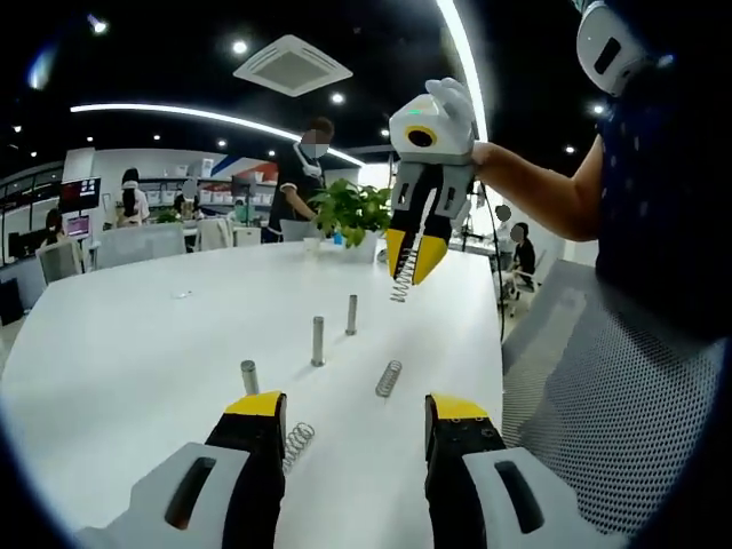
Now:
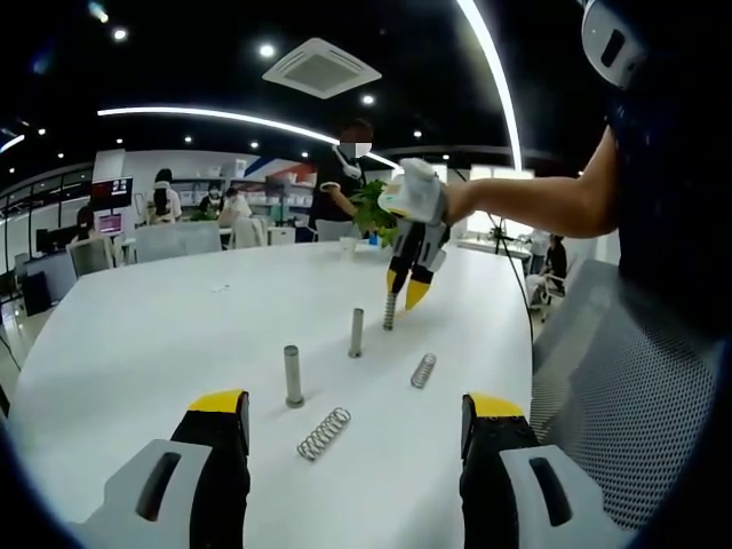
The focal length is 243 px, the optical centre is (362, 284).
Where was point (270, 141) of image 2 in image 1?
[237, 139]
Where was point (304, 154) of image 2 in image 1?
[271, 153]
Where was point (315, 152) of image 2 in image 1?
[281, 151]
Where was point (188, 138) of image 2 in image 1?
[156, 136]
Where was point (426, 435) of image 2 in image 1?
[393, 446]
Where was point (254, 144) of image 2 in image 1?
[221, 143]
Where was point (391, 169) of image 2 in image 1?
[358, 168]
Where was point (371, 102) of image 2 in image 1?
[340, 101]
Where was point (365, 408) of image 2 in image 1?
[330, 421]
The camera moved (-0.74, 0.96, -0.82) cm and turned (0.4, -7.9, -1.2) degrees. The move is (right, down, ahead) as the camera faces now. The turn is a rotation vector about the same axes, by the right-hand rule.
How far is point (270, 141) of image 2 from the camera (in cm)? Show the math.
Same point in image 1: (237, 139)
Lens distortion: too large to triangulate
Estimated depth ~ 426.0 cm
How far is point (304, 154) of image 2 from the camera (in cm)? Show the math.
Same point in image 1: (271, 153)
Lens distortion: too large to triangulate
Estimated depth ~ 487.6 cm
